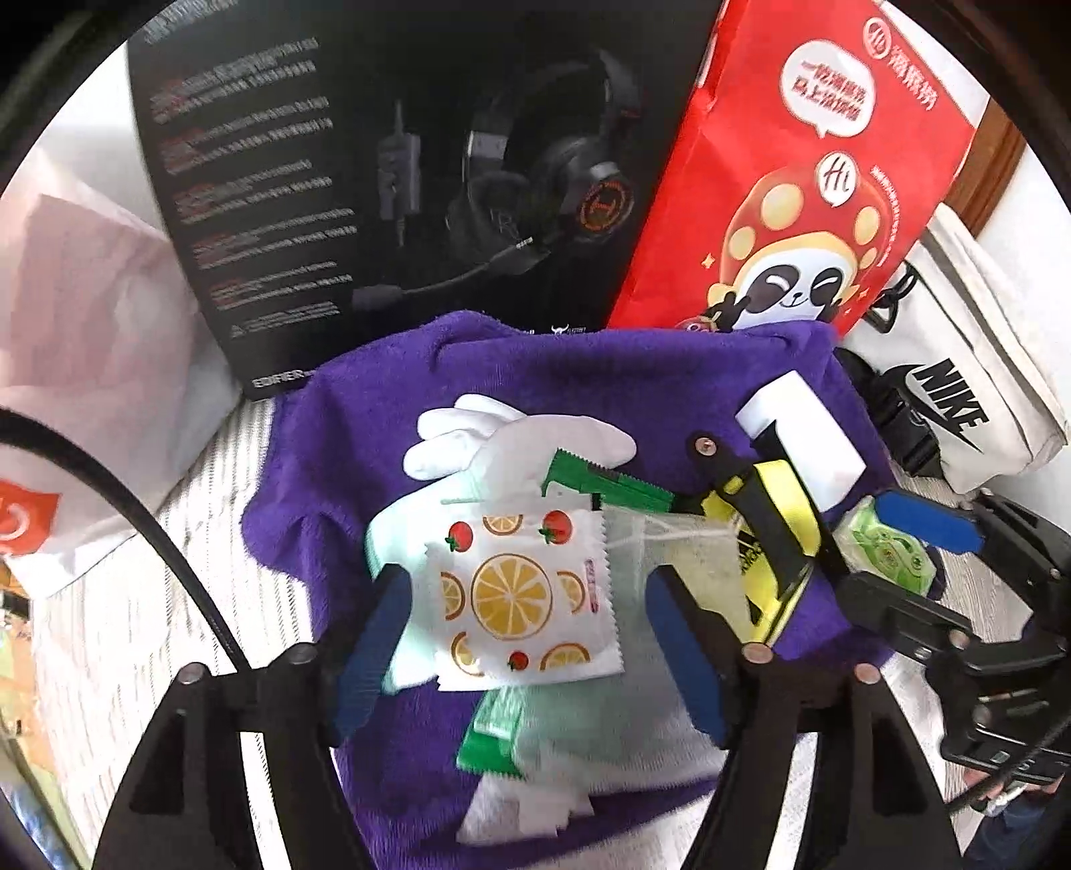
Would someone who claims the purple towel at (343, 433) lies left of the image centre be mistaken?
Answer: no
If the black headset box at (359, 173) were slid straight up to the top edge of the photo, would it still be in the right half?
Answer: no
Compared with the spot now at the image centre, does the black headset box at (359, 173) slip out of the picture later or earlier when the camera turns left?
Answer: later
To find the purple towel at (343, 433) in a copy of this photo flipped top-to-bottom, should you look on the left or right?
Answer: left
